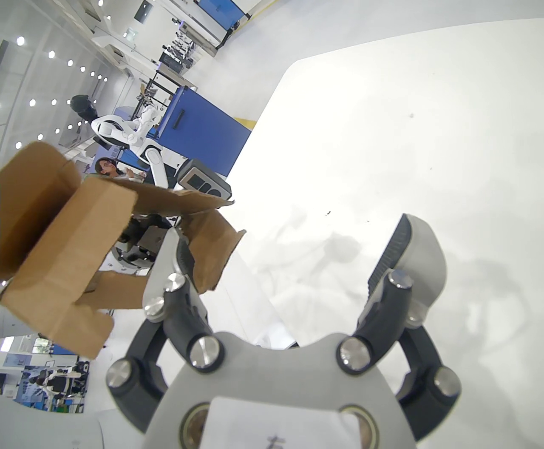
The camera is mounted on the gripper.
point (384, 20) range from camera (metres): 1.40
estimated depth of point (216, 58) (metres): 4.46
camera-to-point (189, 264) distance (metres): 0.11
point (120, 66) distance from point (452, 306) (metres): 7.11
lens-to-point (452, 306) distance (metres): 0.22
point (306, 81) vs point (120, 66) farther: point (120, 66)
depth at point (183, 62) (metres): 4.70
